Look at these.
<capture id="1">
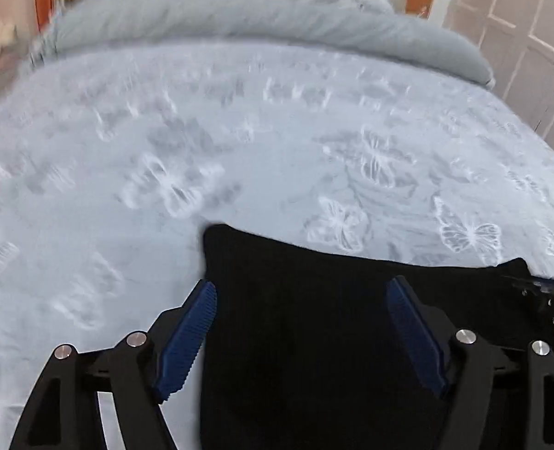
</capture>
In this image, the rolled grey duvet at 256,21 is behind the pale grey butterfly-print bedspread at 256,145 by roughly 33 cm.
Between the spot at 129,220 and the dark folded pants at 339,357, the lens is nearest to the dark folded pants at 339,357.
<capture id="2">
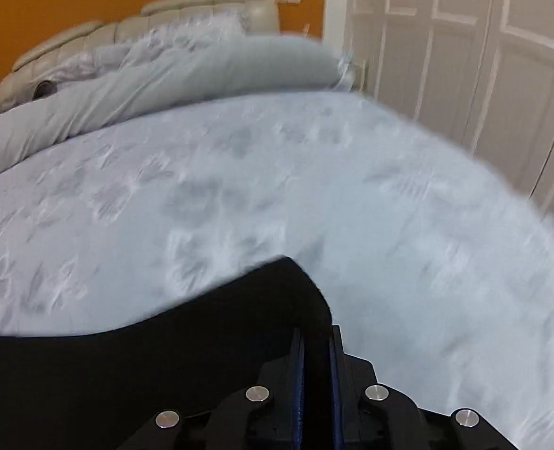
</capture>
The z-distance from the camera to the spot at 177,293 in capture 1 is 22 cm.
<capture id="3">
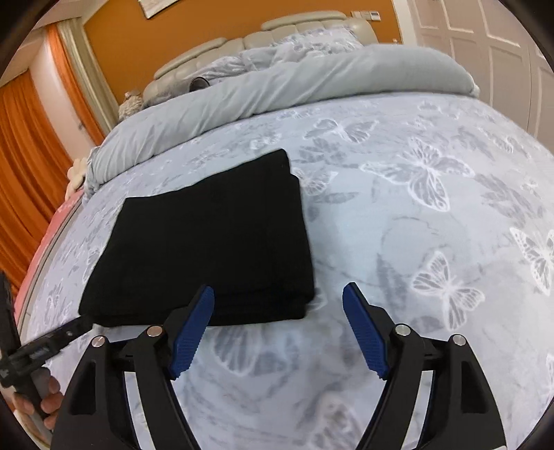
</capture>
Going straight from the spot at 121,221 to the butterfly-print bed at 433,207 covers 43 cm.
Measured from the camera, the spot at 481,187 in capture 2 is 34 cm away.
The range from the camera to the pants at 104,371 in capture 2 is 15 cm.
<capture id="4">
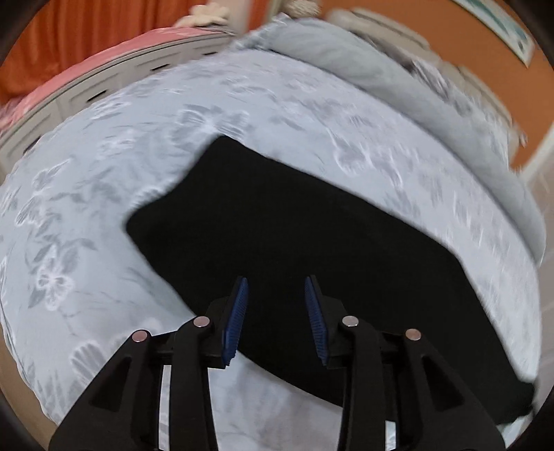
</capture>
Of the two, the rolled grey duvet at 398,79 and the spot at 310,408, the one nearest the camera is the spot at 310,408.
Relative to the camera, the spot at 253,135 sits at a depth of 30 cm.
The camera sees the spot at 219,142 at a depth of 27 cm.
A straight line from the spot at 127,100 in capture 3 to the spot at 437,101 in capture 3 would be 228 cm long.
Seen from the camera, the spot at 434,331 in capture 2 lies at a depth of 17 cm.
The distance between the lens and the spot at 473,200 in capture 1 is 33 cm.
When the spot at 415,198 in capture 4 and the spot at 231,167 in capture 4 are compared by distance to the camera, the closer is the spot at 231,167 in capture 4.
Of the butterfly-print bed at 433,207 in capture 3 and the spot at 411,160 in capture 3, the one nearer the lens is the butterfly-print bed at 433,207 in capture 3.
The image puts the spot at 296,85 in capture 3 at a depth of 51 cm.
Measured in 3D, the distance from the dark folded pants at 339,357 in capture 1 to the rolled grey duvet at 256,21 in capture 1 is 87 cm.
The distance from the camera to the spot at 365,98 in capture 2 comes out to 69 cm.
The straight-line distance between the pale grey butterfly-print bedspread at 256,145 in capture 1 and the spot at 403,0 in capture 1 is 180 cm.
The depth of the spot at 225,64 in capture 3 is 85 cm.
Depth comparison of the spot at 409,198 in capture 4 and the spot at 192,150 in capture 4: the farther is the spot at 409,198 in capture 4.
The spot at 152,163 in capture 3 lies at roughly 64 cm from the camera.
